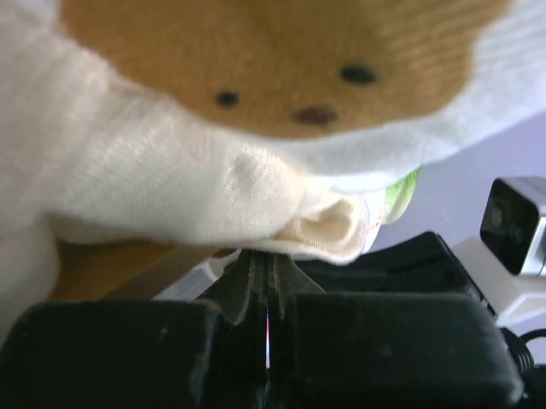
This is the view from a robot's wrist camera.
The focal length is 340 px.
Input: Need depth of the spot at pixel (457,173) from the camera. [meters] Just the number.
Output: 0.537
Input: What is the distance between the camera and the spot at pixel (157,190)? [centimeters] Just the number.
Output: 7.0
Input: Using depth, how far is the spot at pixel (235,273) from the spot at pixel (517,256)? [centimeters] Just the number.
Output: 14.9
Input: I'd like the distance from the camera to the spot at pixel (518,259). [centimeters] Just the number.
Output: 16.6
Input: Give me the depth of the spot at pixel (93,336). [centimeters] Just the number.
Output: 3.2
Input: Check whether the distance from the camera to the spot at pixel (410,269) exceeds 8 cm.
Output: yes
